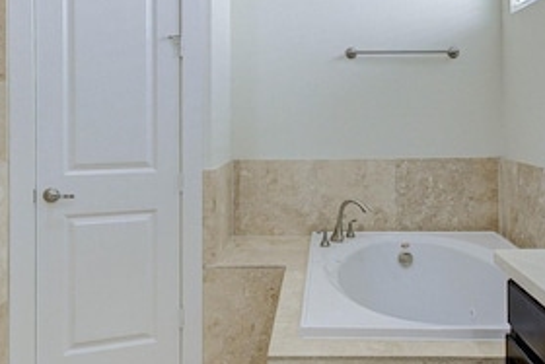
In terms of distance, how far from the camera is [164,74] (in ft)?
8.53

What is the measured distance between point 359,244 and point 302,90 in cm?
90

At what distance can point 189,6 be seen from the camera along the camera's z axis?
258cm

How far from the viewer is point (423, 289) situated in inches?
111

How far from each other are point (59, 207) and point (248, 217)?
3.41 feet

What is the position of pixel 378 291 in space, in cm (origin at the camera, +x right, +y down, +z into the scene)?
(52, 52, 282)

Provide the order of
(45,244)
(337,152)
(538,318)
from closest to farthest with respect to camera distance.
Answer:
(538,318), (45,244), (337,152)

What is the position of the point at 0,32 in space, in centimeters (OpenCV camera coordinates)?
(-107, -60, 243)

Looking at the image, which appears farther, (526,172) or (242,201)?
(242,201)

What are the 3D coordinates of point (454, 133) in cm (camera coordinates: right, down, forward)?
(101, -27, 316)

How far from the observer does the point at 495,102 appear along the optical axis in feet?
10.3

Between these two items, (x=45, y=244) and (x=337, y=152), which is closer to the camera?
(x=45, y=244)

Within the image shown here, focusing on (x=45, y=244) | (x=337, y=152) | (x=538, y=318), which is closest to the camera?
(x=538, y=318)

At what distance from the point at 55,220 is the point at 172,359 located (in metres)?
0.78

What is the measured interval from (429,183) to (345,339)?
163 centimetres

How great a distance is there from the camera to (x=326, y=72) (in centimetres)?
319

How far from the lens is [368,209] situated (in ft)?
10.5

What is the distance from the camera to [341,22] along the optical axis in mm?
3162

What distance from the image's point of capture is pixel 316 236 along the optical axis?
3060mm

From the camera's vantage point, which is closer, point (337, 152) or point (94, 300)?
point (94, 300)

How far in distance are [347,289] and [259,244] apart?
0.58m

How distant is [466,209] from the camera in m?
3.17

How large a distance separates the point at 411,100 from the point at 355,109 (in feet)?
1.04
